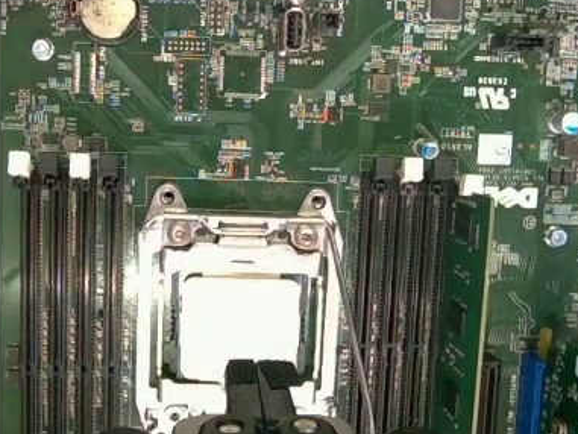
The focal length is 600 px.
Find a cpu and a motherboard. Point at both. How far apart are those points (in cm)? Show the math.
Cpu: pixel (232, 323), depth ≈ 22.1 cm
Motherboard: pixel (196, 108), depth ≈ 22.3 cm
Offset across the image ≈ 8.0 cm
Depth offset = 22.3 - 22.1 = 0.2 cm
Straight-line distance = √(offset across the image² + depth offset²) = √(8.0² + 0.2²) = 8.0 cm
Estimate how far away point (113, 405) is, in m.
0.23
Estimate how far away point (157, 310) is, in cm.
22.6
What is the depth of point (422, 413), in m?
0.23
